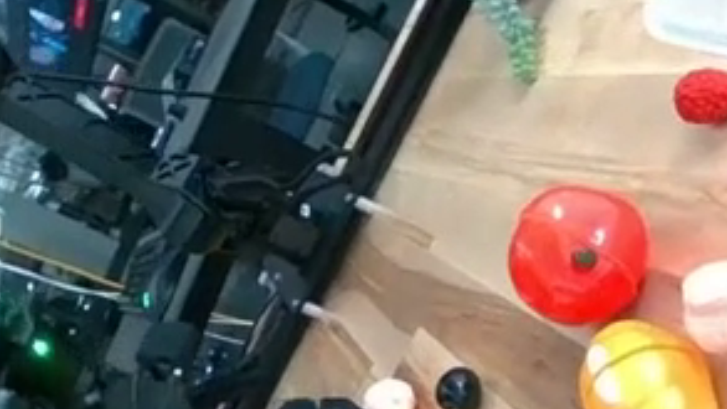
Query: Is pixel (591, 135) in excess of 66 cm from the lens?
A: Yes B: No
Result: B: No
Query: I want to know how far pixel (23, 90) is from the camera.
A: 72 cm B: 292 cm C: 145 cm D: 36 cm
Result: A: 72 cm
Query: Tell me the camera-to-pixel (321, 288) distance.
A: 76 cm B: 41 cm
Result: A: 76 cm
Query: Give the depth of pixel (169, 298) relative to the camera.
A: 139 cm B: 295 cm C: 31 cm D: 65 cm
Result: D: 65 cm
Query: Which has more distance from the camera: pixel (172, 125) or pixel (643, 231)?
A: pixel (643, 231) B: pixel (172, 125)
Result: B: pixel (172, 125)
